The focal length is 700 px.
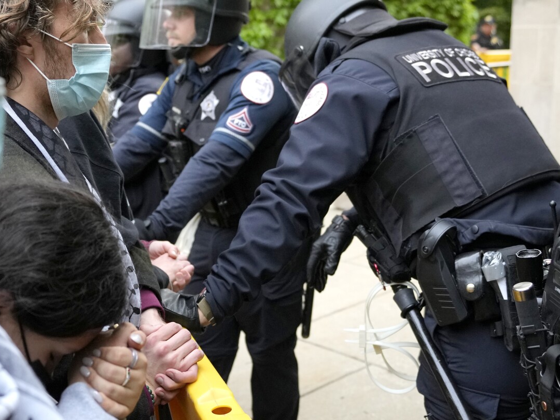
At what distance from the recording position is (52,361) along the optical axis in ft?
4.47

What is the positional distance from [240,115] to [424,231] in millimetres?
1438

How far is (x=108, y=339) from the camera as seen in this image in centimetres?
138

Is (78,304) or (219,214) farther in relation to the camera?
(219,214)

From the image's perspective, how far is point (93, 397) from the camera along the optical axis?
1264mm

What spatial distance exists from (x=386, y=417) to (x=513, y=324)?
1895 millimetres

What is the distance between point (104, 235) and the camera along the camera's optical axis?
1281 millimetres

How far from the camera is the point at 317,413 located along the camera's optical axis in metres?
3.89

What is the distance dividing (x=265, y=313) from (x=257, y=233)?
115 centimetres

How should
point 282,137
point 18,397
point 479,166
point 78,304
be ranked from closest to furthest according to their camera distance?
1. point 18,397
2. point 78,304
3. point 479,166
4. point 282,137

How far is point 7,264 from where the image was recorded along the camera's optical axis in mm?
1155

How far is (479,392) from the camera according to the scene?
224 centimetres

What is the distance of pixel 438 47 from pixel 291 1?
18.7 feet

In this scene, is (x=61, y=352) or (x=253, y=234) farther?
(x=253, y=234)

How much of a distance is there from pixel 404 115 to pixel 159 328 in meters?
1.07

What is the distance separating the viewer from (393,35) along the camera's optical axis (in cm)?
257

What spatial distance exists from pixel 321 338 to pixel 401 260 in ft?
7.94

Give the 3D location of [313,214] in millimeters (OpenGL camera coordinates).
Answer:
(115, -15, -2373)

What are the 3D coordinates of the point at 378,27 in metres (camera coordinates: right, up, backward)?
(0.37, 0.68, -2.61)

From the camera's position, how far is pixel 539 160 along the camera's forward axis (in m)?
2.33

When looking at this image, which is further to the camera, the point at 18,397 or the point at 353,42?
the point at 353,42

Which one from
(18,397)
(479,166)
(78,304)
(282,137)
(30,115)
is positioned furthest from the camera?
(282,137)

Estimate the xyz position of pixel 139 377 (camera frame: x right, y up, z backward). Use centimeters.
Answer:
(-28, -33, -137)
